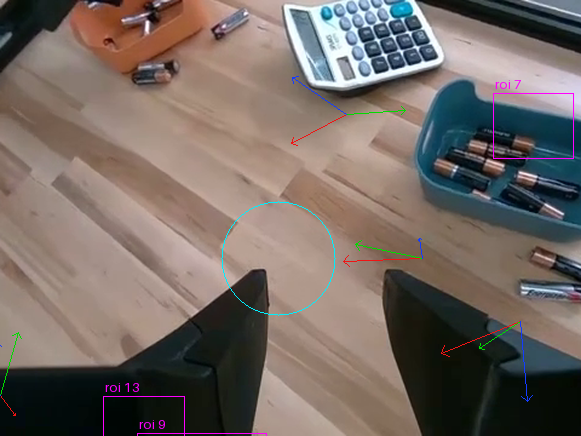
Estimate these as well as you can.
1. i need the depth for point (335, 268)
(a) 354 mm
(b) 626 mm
a
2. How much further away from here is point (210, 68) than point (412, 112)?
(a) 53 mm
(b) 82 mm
b
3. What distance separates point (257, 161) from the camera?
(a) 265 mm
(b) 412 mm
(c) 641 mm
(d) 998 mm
b
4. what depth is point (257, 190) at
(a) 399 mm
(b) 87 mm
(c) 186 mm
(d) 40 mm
a
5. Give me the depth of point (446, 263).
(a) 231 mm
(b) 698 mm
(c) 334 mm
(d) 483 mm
c
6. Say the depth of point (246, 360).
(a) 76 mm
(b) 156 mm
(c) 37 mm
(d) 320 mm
a
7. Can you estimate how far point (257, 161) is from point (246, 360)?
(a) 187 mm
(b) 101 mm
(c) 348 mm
c
